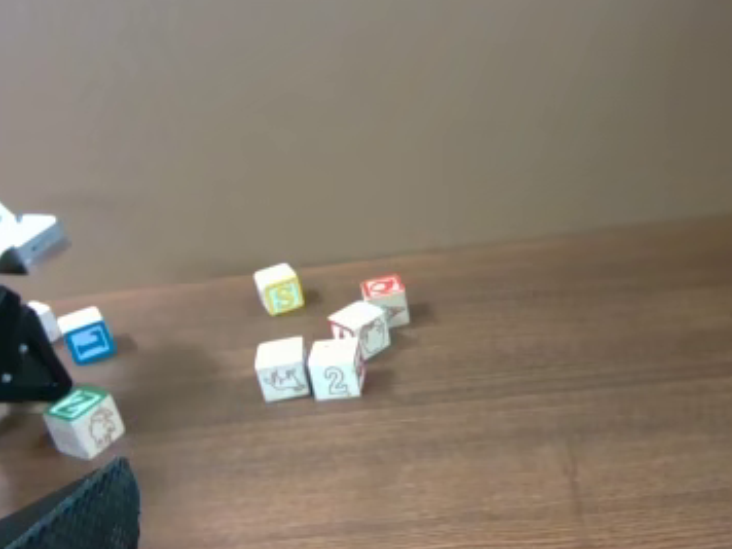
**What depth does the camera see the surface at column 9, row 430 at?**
0.490 m

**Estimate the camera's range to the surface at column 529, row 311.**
0.508 m

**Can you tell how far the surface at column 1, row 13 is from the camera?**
0.579 m

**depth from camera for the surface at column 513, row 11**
0.546 m

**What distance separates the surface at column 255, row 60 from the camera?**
0.581 m

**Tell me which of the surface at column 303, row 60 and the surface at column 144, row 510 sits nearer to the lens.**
The surface at column 144, row 510

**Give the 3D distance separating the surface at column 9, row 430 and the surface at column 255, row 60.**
0.336 m

